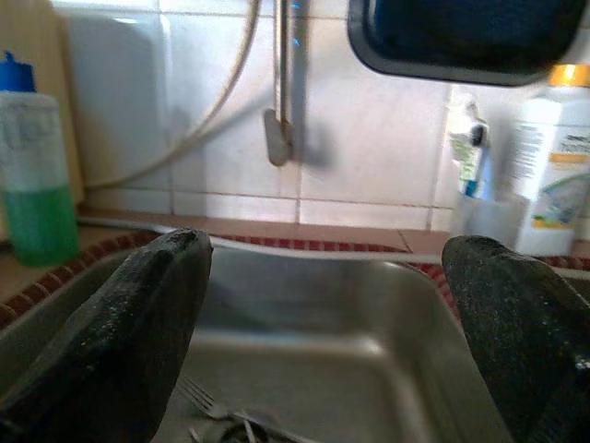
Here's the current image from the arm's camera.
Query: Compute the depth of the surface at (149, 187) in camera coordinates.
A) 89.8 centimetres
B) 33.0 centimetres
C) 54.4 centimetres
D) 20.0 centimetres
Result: C
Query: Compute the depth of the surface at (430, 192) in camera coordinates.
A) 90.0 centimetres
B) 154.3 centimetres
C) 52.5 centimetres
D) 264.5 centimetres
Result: C
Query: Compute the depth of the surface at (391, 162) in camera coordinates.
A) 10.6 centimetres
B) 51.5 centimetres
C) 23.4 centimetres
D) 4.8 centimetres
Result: B
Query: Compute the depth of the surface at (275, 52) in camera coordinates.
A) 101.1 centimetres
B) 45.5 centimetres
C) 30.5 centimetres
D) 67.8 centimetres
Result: B
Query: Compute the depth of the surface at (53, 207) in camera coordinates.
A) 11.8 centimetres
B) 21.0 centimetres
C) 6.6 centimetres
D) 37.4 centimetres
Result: D
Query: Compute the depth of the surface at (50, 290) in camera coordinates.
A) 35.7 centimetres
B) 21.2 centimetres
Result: A
